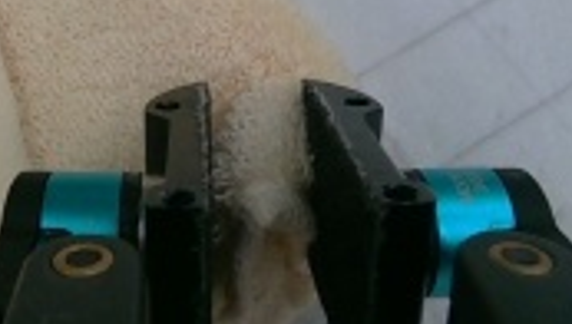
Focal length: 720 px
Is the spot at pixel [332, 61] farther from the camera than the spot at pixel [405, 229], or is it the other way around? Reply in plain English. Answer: The more distant is the spot at pixel [332, 61].
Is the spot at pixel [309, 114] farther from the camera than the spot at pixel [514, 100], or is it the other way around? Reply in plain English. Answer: The more distant is the spot at pixel [514, 100].
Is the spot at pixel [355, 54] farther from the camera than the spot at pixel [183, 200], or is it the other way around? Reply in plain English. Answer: The more distant is the spot at pixel [355, 54].
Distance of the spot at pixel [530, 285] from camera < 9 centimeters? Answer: yes
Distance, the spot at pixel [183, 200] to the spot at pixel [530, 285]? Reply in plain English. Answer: I'd say 3.3 centimeters.
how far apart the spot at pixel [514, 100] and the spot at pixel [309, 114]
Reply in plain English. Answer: About 4.0 centimeters apart.
